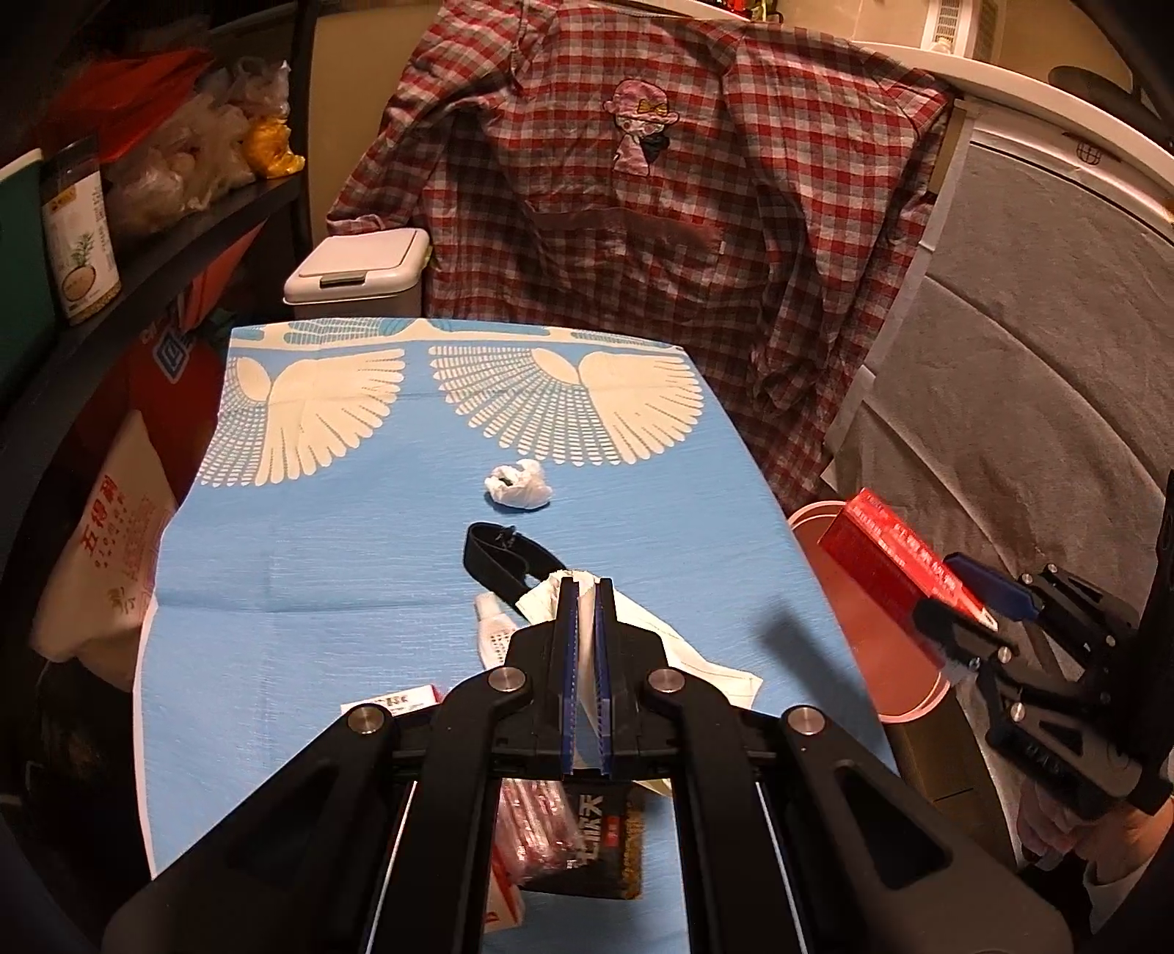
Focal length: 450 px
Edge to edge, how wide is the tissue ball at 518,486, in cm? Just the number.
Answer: 4.1
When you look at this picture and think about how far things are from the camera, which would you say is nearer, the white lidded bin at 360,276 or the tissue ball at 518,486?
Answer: tissue ball
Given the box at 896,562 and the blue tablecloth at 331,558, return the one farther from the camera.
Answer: blue tablecloth
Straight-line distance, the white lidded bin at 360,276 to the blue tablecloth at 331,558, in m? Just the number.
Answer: 0.407
